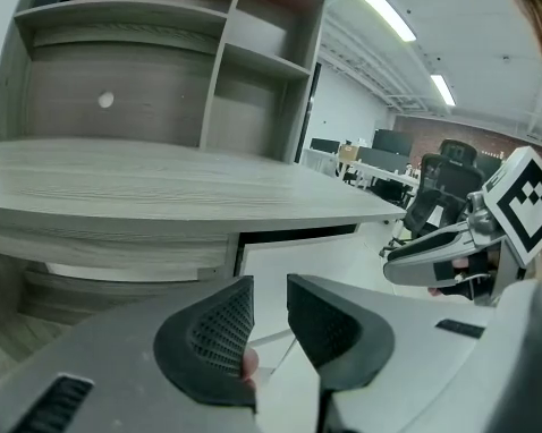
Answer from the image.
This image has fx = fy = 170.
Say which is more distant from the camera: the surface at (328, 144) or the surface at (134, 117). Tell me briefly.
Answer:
I think the surface at (328, 144).
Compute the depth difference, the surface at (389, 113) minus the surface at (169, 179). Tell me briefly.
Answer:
My estimate is 373 centimetres.
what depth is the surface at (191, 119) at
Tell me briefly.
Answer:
Somewhere near 41 centimetres.
